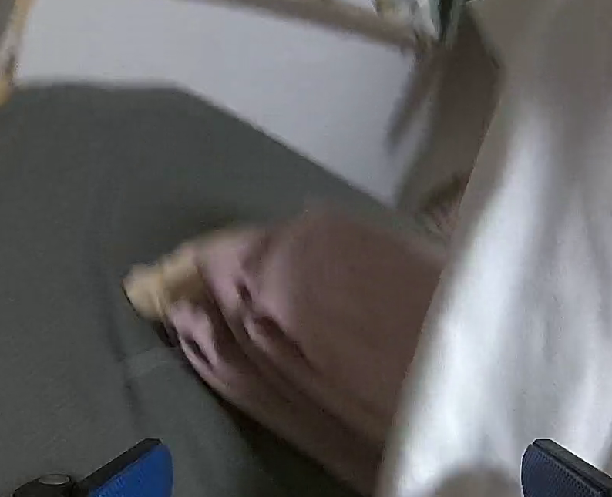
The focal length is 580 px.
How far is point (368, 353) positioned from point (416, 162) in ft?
4.57

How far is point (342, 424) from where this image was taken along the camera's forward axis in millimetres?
235

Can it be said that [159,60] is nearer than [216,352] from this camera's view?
No

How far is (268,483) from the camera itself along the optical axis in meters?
0.21

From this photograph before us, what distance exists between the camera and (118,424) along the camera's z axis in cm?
20.5

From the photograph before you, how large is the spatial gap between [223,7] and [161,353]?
570 millimetres

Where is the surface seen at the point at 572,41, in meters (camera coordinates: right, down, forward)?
(0.094, -0.077, 0.185)

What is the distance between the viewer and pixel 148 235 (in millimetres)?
338

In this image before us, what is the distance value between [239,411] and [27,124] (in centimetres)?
30.7

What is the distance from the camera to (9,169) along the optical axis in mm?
343

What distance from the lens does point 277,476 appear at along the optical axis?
0.21 m

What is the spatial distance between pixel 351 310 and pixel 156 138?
11.78 inches

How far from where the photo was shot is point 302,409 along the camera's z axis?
0.24 metres

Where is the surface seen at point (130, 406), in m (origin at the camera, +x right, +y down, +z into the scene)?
(-0.070, 0.061, 0.216)

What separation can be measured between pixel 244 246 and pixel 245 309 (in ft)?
0.12

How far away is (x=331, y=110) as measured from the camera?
41.97 inches

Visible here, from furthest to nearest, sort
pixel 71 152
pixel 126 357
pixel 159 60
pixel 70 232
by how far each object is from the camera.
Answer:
pixel 159 60 > pixel 71 152 > pixel 70 232 > pixel 126 357

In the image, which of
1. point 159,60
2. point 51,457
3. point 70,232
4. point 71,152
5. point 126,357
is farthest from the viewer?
point 159,60

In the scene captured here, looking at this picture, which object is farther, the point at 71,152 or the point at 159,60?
the point at 159,60

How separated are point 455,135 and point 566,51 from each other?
4.464 feet

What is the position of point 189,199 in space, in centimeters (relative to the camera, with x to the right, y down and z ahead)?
(-8.1, -3.4, 40.0)

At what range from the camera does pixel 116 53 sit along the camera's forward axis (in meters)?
0.59

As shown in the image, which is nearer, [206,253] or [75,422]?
[75,422]
